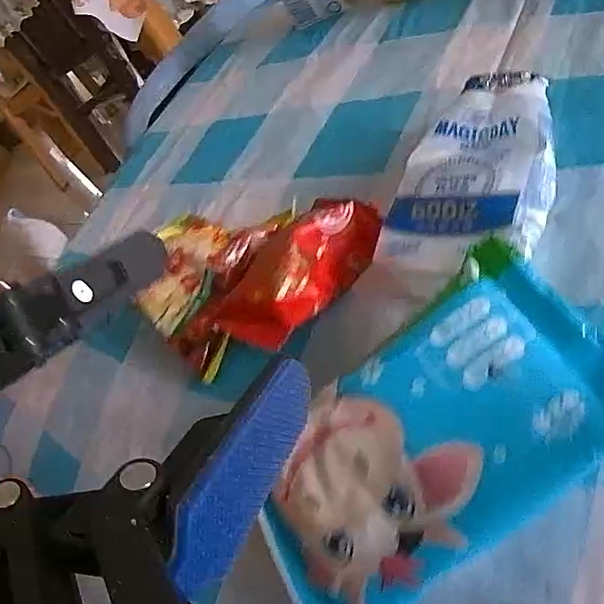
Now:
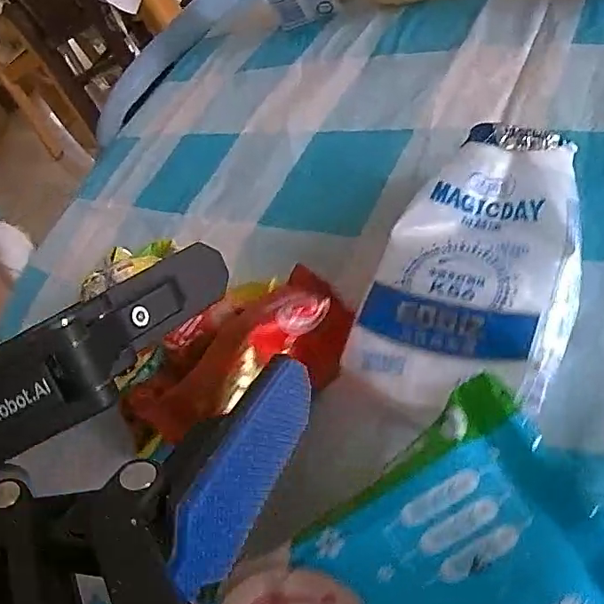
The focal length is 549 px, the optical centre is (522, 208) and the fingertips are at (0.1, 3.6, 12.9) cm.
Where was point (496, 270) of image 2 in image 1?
[485, 168]
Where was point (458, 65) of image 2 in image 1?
[456, 40]
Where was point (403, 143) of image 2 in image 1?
[414, 102]
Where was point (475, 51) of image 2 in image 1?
[470, 28]
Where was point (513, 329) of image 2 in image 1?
[500, 206]
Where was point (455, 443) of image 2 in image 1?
[471, 281]
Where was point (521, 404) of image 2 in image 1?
[520, 251]
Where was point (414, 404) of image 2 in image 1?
[432, 270]
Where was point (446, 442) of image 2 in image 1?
[463, 282]
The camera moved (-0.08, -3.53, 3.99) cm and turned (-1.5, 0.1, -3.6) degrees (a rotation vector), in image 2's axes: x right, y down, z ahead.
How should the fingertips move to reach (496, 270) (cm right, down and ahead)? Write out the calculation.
Match in image 1: (485, 168)
Lens distortion: small
Without the rotation = (485, 168) rotated by (1.5, -0.1, 3.6) degrees = (487, 151)
Shift in y = 151 − 270 = -119 px
Pixels from centre = 151 − 208 = -57 px
Depth = (focal length × move down − pixels from centre × move ahead) ÷ shift = (549 × (-3.53) − (-57) × 3.99) ÷ (-119) = (-1937.97 − (-227.43)) ÷ (-119) = -1710.54 ÷ (-119) = 14.4 cm
Right of the camera = (x − centre x) × depth ÷ focal length = (496 − 522) × 14.4 ÷ 549 = -0.7 cm
Down from the camera = (y − centre y) × depth ÷ focal length = (270 − 208) × 14.4 ÷ 549 = 1.6 cm
Offset = (right, down, depth) − fingertips = (-0.7, 1.6, 14.4) − (0.1, 3.6, 12.9) = (-0.8, -2.0, 1.5) cm
Is that point where the fingertips would close? no
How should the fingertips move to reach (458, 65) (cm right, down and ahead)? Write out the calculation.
Match in image 1: (456, 40)
Lens distortion: too large to triangulate
Depth by eye ≈ 24.8 cm
Right of the camera ≈ -3.0 cm
Down from the camera ≈ -6.7 cm
Offset = (right, down, depth) − fingertips = (-3.0, -6.7, 24.8) − (0.1, 3.6, 12.9) = (-3.1, -10.3, 11.9) cm
Is that point where the fingertips would close? no
